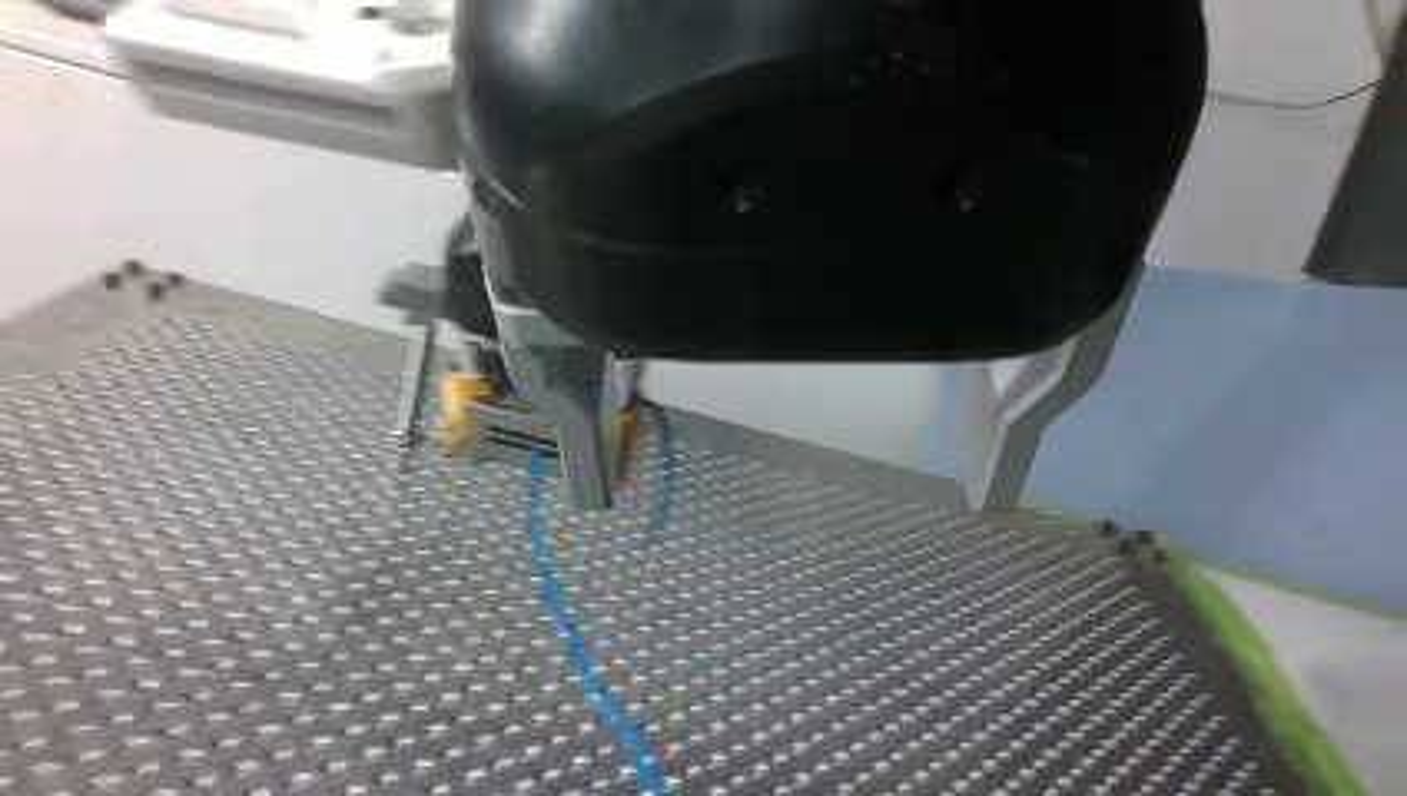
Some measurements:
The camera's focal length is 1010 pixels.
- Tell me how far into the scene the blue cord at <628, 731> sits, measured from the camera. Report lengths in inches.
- ~17.6 inches.
